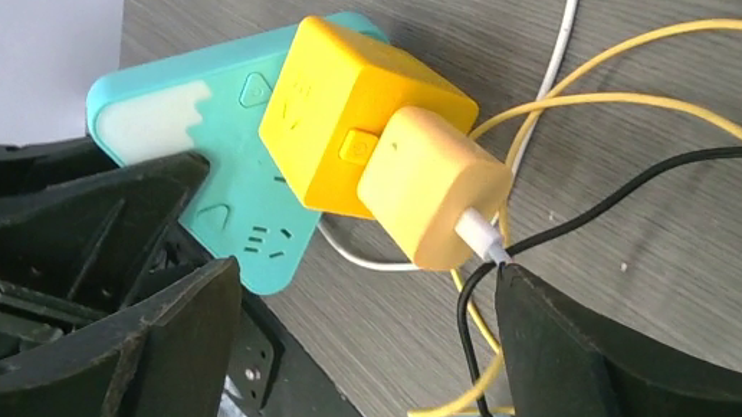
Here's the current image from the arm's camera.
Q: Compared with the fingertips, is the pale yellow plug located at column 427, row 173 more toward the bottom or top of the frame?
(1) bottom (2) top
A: (2)
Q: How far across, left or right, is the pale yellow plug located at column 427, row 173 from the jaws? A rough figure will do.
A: Right: 2 cm.
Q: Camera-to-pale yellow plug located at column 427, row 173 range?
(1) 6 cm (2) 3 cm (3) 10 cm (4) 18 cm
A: (4)
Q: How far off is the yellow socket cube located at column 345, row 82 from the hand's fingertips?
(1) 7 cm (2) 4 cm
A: (1)
